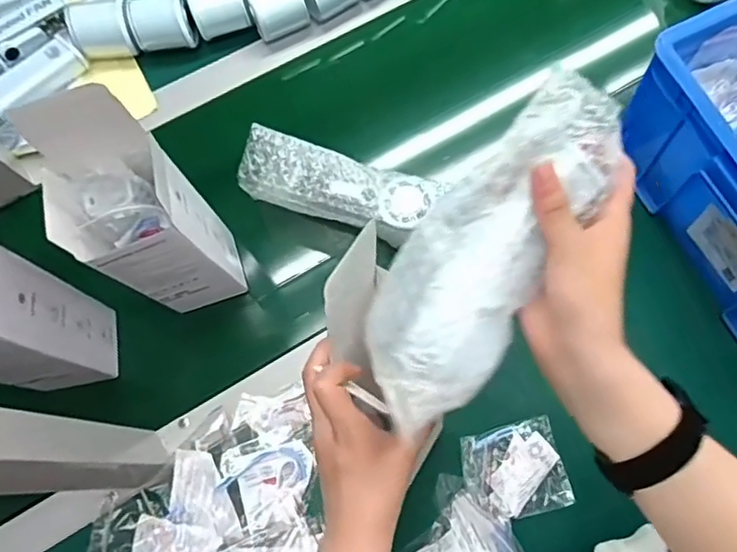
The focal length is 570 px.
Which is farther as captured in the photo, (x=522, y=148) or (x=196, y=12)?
(x=196, y=12)

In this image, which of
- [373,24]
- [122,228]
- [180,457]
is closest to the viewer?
[122,228]

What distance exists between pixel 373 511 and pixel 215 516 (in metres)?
0.227

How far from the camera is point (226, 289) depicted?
1.946 feet

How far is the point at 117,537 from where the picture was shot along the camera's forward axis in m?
0.541

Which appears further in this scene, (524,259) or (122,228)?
(122,228)

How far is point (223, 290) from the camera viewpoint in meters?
0.592

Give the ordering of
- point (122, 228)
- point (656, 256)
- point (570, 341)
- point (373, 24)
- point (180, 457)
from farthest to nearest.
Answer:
point (373, 24), point (656, 256), point (180, 457), point (122, 228), point (570, 341)

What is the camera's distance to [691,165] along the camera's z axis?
20.08 inches

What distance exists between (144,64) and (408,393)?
0.584 metres

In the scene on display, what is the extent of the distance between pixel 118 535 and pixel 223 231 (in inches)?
11.76

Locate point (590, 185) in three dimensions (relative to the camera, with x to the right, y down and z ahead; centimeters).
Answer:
(12.4, -4.9, 30.4)

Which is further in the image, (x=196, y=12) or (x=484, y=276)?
(x=196, y=12)

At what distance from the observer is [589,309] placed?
0.294 metres

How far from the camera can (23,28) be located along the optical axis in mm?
688

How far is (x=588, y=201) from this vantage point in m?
0.305

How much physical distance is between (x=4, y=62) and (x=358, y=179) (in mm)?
412

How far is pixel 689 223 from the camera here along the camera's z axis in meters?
0.552

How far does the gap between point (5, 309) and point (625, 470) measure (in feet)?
1.482

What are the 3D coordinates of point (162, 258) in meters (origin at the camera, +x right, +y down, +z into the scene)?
(-0.167, -0.012, 0.504)

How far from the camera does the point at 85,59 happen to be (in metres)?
0.687

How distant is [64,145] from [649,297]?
62.0 centimetres

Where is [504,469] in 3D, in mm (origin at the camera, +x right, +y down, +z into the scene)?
(132, 186, 519)
